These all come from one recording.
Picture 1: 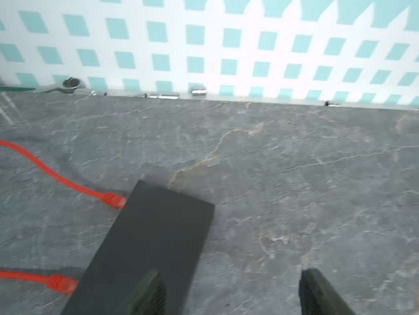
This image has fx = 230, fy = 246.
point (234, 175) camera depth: 333 millimetres
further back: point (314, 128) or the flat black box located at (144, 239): point (314, 128)
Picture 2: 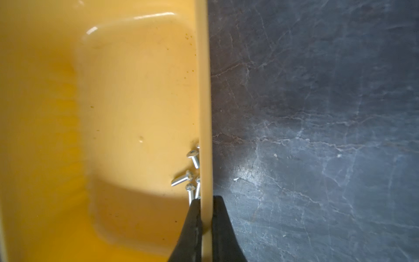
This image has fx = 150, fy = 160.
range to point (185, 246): 61 millimetres
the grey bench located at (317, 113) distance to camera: 115 millimetres
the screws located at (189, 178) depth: 160 millimetres
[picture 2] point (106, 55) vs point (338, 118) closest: point (338, 118)
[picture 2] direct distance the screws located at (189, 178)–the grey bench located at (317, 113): 131 millimetres
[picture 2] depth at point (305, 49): 107 millimetres
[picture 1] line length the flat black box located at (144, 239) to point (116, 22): 305 millimetres
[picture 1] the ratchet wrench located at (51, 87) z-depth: 433 millimetres
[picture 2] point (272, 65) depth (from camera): 118 millimetres
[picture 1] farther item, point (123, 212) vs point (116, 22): point (116, 22)
